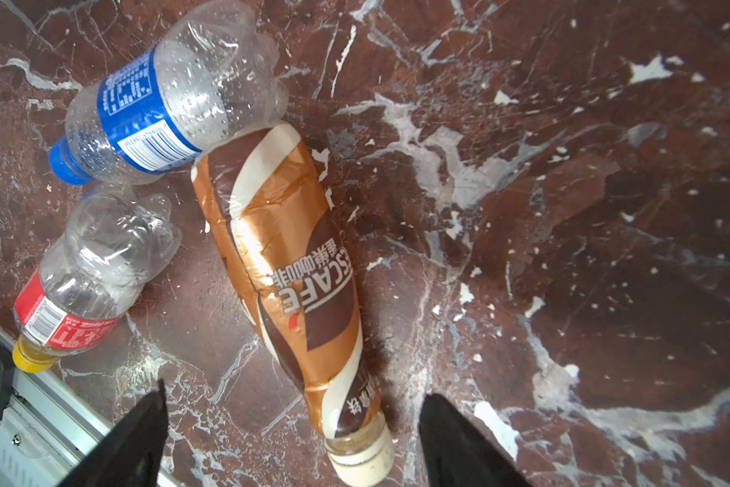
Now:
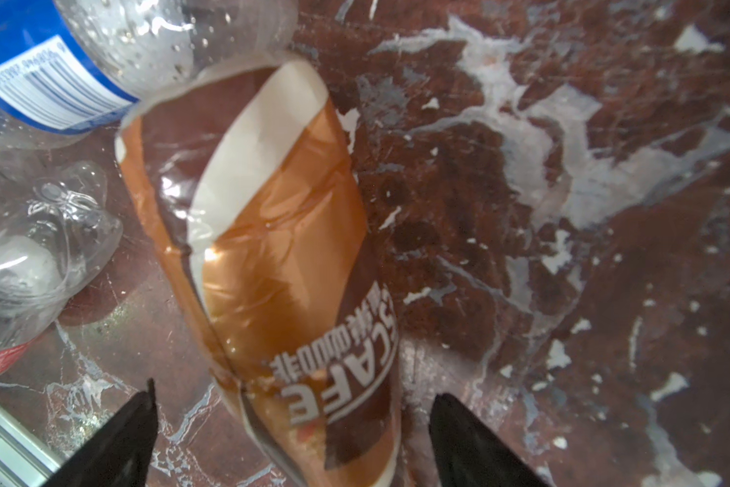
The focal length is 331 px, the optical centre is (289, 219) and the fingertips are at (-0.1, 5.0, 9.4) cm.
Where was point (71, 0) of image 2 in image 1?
[172, 102]
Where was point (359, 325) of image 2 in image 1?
[320, 257]
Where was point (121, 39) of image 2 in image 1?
[196, 119]
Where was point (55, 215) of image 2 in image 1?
[146, 222]
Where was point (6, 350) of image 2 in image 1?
[103, 321]
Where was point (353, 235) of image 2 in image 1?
[317, 209]
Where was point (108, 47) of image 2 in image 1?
[189, 123]
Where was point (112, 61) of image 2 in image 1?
[190, 130]
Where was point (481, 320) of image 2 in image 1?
[415, 275]
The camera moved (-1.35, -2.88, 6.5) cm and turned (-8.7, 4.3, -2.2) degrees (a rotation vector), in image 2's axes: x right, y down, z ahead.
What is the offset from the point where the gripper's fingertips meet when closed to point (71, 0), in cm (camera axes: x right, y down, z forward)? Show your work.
Same point in image 1: (172, 102)
Lens distortion: small
Without the rotation = (172, 102) rotated by (8.7, -4.3, 2.2) degrees = (140, 31)
Disparity in x = 140 - 71 = 69 px
Pixels from centre = 140 - 289 = -149 px
Depth = (focal length * move right - pixels from centre * move ahead) / disparity = (331 * (-1.35) - (-149) * 6.5) / 69 = (-446.85 - (-968.5)) / 69 = 521.65 / 69 = 7.6 cm
Right of the camera ≈ -5.0 cm
Down from the camera ≈ -4.7 cm
From the fingertips = (right, down, depth) - fingertips = (-5.0, -4.7, 7.6) - (-0.1, 5.0, 9.4) = (-4.9, -9.7, -1.8) cm
Is that point where the fingertips would close? no
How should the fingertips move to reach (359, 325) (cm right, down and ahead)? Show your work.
Same point in image 1: (320, 257)
Lens distortion: small
Without the rotation = (320, 257) rotated by (8.7, -4.3, 2.2) degrees = (294, 207)
Disparity in y = 207 - 325 = -118 px
Pixels from centre = 207 - 219 = -12 px
Depth = (focal length * move down - pixels from centre * move ahead) / disparity = (331 * (-2.88) - (-12) * 6.5) / (-118) = (-953.28 - (-78)) / (-118) = -875.28 / (-118) = 7.4 cm
Right of the camera ≈ 1.6 cm
Down from the camera ≈ 2.2 cm
From the fingertips = (right, down, depth) - fingertips = (1.6, 2.2, 7.4) - (-0.1, 5.0, 9.4) = (1.7, -2.8, -2.0) cm
Is that point where the fingertips would close? no
